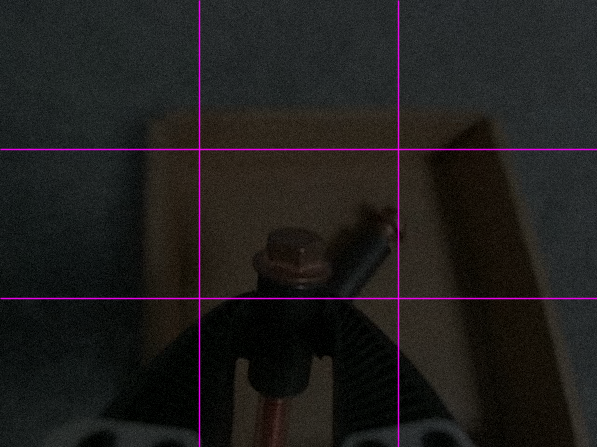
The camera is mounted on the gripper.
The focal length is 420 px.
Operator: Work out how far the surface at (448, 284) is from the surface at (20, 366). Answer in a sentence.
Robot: I get 20.1cm.
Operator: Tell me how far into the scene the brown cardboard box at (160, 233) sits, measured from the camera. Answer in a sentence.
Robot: I'd say 16.6cm.
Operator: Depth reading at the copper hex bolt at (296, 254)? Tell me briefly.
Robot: 10.4cm from the camera.
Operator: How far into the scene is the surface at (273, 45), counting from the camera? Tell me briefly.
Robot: About 25.7cm from the camera.
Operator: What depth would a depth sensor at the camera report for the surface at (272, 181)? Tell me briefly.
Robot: Estimated at 22.3cm.
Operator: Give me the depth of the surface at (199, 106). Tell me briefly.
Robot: Around 23.4cm.
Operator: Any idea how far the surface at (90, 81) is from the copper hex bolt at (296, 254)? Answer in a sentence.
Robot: I'd say 19.0cm.
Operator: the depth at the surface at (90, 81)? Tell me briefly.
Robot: Somewhere near 22.9cm.
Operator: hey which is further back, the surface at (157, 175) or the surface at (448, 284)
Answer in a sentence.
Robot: The surface at (448, 284) lies farther out.
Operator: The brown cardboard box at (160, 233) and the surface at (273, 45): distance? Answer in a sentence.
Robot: It comes to 15.0cm.
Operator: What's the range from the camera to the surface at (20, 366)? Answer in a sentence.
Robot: I'd estimate 17.8cm.
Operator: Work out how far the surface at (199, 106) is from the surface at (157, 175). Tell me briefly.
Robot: Best guess: 7.4cm.
